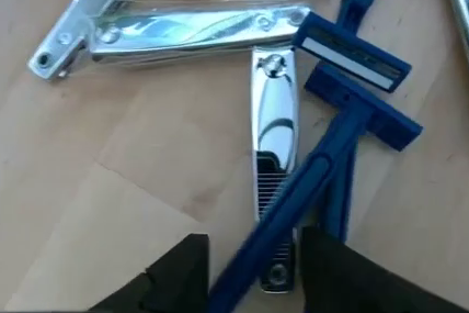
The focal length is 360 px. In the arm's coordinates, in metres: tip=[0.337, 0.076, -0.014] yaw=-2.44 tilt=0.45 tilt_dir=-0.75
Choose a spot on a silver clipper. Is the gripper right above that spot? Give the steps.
Silver clipper: at (275, 120)
Where the gripper would land: (253, 240)
Gap right in the image ≈ 0.006 m
Gap up in the image ≈ 0.034 m
Image right, in the arm's axes = (cos(yaw), sin(yaw)) = (cos(-2.44), sin(-2.44)) = (-0.764, -0.645)
Image up, in the arm's axes = (-sin(yaw), cos(yaw)) = (0.645, -0.764)
Move = gap right × image right + gap up × image up = 0.006 × (-0.764, -0.645) + 0.034 × (0.645, -0.764) = (0.017, -0.030) m
Goal = tip + move = (0.337, 0.076) + (0.017, -0.030) = (0.354, 0.046) m
Length of the move = √(0.017² + (-0.030)²) = 0.034 m
Lined up (within 0.02 m)? 0.034 ≥ 0.02, so no
